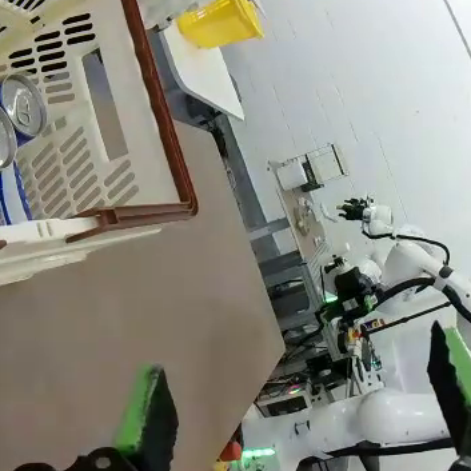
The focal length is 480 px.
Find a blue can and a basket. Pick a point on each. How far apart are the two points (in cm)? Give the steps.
Blue can: pixel (16, 92), depth: about 33.3 cm
Basket: pixel (230, 19), depth: about 129.2 cm
Difference in the image plane: about 47.8 cm
Depth difference = 129.2 - 33.3 = 95.9 cm
Straight-line distance = sqrt(difference in the image plane^2 + depth difference^2) = sqrt(47.8^2 + 95.9^2) = 107.2 cm
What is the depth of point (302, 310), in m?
2.94
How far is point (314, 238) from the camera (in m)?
3.19
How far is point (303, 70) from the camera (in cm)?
470.8
